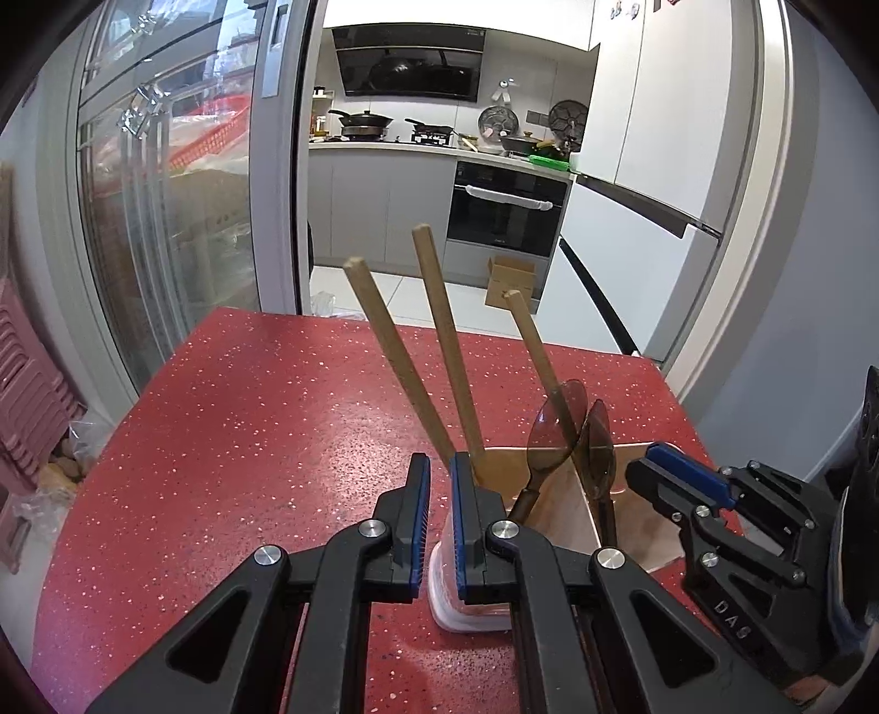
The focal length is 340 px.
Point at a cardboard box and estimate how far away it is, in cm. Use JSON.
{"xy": [508, 273], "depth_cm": 165.1}
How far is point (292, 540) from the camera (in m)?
0.229
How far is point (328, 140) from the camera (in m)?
1.566
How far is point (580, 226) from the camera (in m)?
1.005
